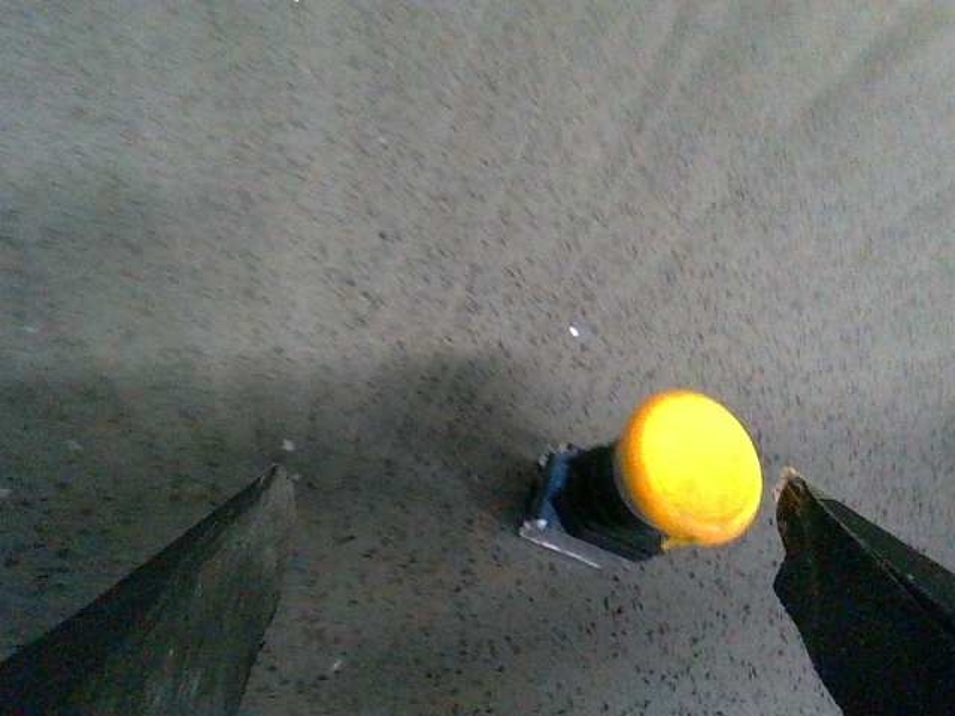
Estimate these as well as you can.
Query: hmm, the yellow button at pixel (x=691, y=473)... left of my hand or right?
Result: right
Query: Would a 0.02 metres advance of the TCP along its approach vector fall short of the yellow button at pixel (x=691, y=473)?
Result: yep
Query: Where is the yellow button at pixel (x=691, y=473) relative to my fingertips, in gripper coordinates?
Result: 0.041 metres right, 0.021 metres down, 0.030 metres forward
